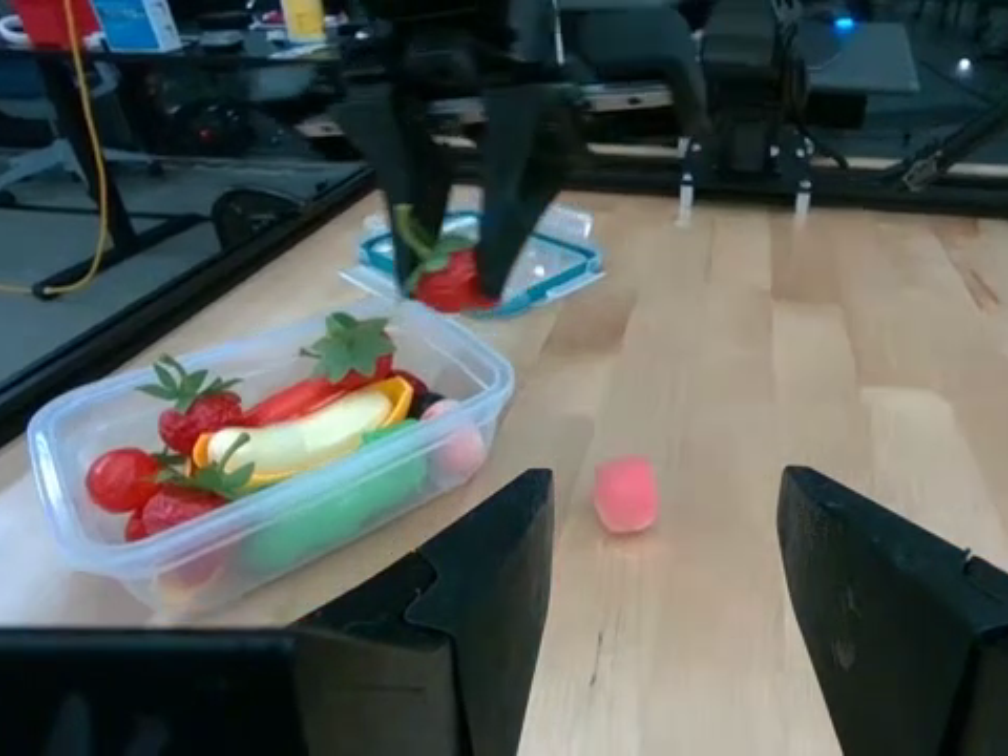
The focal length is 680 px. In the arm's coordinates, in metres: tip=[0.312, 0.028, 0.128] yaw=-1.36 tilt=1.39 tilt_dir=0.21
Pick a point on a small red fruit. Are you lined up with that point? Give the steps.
Small red fruit: at (120, 475)
Where the gripper would land if lowered straight down: below the picture
Offset right in the picture ≈ -0.190 m
Offset up in the picture ≈ 0.116 m
Picture right, in the arm's axes = (cos(yaw), sin(yaw)) = (cos(-1.36), sin(-1.36)) = (0.209, -0.978)
Picture up, in the arm's axes = (-sin(yaw), cos(yaw)) = (0.978, 0.209)
Move = offset right * picture right + offset up * picture up = -0.190 * (0.209, -0.978) + 0.116 * (0.978, 0.209) = (0.074, 0.210) m
Goal = tip + move = (0.312, 0.028) + (0.074, 0.210) = (0.386, 0.238) m
Length of the move = sqrt(0.074^2 + 0.210^2) = 0.223 m
Lined up (within 0.02 m)? 0.223 >= 0.02, so no
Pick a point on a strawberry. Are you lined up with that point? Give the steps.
Strawberry: at (204, 410)
Where the gripper would land if lowered straight down: below the picture
Offset right in the picture ≈ -0.176 m
Offset up in the picture ≈ 0.154 m
Picture right, in the arm's axes = (cos(yaw), sin(yaw)) = (cos(-1.36), sin(-1.36)) = (0.209, -0.978)
Picture up, in the arm's axes = (-sin(yaw), cos(yaw)) = (0.978, 0.209)
Move = offset right * picture right + offset up * picture up = -0.176 * (0.209, -0.978) + 0.154 * (0.978, 0.209) = (0.114, 0.204) m
Goal = tip + move = (0.312, 0.028) + (0.114, 0.204) = (0.426, 0.232) m
Length of the move = sqrt(0.114^2 + 0.204^2) = 0.234 m
Lined up (within 0.02 m)? 0.234 >= 0.02, so no
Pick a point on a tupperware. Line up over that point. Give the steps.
Tupperware: at (213, 557)
Where the gripper would land if lowered straight down: below the picture
Offset right in the picture ≈ -0.141 m
Offset up in the picture ≈ 0.084 m
Picture right, in the arm's axes = (cos(yaw), sin(yaw)) = (cos(-1.36), sin(-1.36)) = (0.209, -0.978)
Picture up, in the arm's axes = (-sin(yaw), cos(yaw)) = (0.978, 0.209)
Move = offset right * picture right + offset up * picture up = -0.141 * (0.209, -0.978) + 0.084 * (0.978, 0.209) = (0.053, 0.155) m
Goal = tip + move = (0.312, 0.028) + (0.053, 0.155) = (0.365, 0.183) m
Length of the move = sqrt(0.053^2 + 0.155^2) = 0.164 m
Lined up already (within 0.02 m)? 0.164 >= 0.02, so no
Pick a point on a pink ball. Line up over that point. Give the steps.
Pink ball: at (624, 475)
Where the gripper would land if lowered straight down: below the picture
Offset right in the picture ≈ 0.002 m
Offset up in the picture ≈ 0.142 m
Picture right, in the arm's axes = (cos(yaw), sin(yaw)) = (cos(-1.36), sin(-1.36)) = (0.209, -0.978)
Picture up, in the arm's axes = (-sin(yaw), cos(yaw)) = (0.978, 0.209)
Move = offset right * picture right + offset up * picture up = 0.002 * (0.209, -0.978) + 0.142 * (0.978, 0.209) = (0.139, 0.028) m
Goal = tip + move = (0.312, 0.028) + (0.139, 0.028) = (0.451, 0.056) m
Length of the move = sqrt(0.139^2 + 0.028^2) = 0.142 m
Lined up already (within 0.02 m)? 0.142 >= 0.02, so no
